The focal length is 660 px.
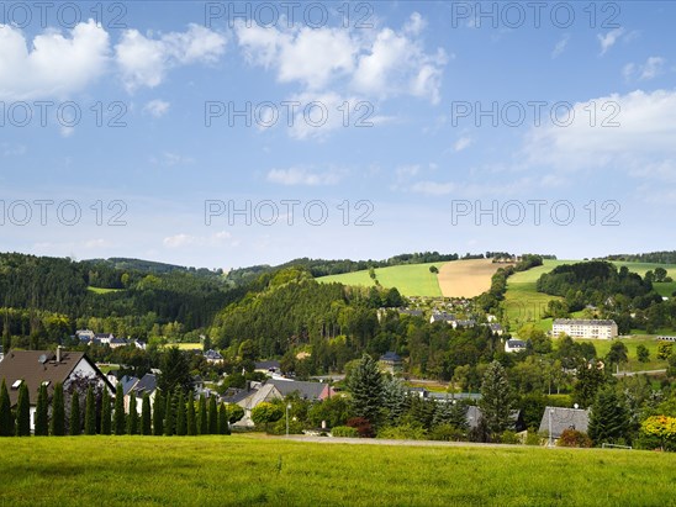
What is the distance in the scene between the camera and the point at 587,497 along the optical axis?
15816mm

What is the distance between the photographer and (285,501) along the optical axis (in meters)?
14.4

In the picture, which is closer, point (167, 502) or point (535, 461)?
point (167, 502)

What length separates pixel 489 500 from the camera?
1530 cm

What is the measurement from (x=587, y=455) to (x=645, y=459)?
6.94 ft

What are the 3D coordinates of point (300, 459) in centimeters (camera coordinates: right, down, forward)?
(-125, 685, 2192)

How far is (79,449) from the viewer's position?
24.9m

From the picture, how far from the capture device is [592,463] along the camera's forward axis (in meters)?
23.5

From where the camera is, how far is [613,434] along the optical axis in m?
57.9

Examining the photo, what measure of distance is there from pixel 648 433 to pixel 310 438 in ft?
88.2

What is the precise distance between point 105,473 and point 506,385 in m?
56.9

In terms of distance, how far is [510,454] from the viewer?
84.5 ft

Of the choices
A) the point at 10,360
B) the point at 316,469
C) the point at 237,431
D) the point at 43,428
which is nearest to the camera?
the point at 316,469

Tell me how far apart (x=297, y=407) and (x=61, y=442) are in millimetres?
37843

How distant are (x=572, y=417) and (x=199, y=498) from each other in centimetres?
6275

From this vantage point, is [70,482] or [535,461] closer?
[70,482]

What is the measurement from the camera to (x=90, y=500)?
1384 cm

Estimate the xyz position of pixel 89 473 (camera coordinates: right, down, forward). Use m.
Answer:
(-6.72, 5.94, 17.73)

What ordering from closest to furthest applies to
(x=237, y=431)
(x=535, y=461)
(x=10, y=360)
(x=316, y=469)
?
1. (x=316, y=469)
2. (x=535, y=461)
3. (x=10, y=360)
4. (x=237, y=431)

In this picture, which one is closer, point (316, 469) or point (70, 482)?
point (70, 482)

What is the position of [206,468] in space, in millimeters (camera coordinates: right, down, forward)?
(-3859, 6309, 19319)

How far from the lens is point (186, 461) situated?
822 inches

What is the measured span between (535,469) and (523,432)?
59708mm
